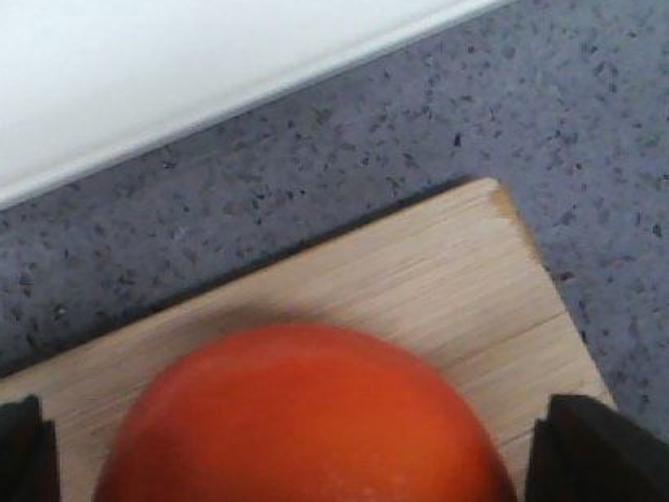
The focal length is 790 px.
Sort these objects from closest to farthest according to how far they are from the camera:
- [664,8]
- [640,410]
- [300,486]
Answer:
[300,486]
[640,410]
[664,8]

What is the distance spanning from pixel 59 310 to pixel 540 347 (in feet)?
0.345

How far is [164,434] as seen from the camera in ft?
0.371

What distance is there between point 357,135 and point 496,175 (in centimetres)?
3.6

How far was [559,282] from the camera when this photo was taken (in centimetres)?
19.4

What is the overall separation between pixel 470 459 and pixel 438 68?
115 mm

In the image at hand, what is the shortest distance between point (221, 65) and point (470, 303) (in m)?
0.080

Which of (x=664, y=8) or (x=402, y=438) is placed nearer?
(x=402, y=438)

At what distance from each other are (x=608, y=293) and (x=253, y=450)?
0.386ft

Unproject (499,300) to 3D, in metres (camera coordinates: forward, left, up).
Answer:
(0.174, -0.036, -0.011)

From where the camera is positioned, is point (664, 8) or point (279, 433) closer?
point (279, 433)

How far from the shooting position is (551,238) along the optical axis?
0.196 m

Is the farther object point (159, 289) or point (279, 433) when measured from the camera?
point (159, 289)

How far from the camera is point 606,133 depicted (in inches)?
8.05

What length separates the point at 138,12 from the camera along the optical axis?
0.189 m

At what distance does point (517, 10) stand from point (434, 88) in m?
0.031

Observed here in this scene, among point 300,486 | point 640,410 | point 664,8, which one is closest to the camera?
point 300,486

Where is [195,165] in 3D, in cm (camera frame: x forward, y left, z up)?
(18.5, 3.3, 2.0)

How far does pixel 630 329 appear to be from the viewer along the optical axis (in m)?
0.194

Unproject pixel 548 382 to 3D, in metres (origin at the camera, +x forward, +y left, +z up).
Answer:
(0.171, -0.045, -0.028)

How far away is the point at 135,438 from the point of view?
0.385 ft

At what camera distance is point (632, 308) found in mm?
195

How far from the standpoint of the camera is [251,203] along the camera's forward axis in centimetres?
18.5
